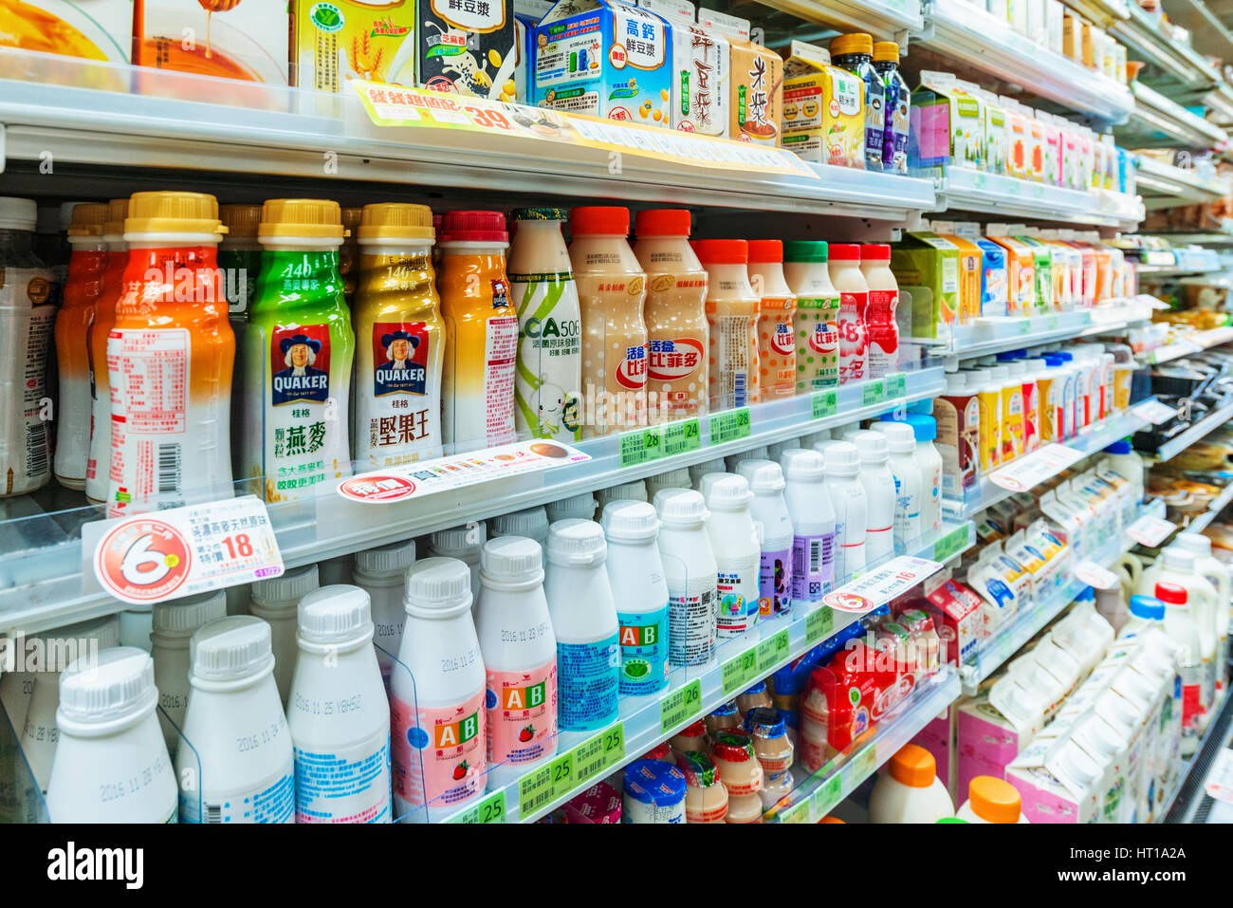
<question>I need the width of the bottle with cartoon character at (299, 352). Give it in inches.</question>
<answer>approx. 2.4 in</answer>
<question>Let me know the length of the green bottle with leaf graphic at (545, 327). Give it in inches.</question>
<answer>approx. 6.3 in</answer>
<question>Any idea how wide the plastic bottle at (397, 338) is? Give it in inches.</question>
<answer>approx. 2.1 in</answer>
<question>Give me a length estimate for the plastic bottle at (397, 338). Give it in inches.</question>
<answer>approx. 6.1 in</answer>
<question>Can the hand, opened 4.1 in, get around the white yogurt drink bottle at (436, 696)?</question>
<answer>yes</answer>
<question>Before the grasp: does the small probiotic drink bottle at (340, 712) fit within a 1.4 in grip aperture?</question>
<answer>no</answer>
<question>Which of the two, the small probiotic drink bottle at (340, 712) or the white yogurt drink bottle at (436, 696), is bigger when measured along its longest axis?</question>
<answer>the white yogurt drink bottle</answer>
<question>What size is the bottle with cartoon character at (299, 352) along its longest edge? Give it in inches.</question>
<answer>approx. 6.6 in</answer>
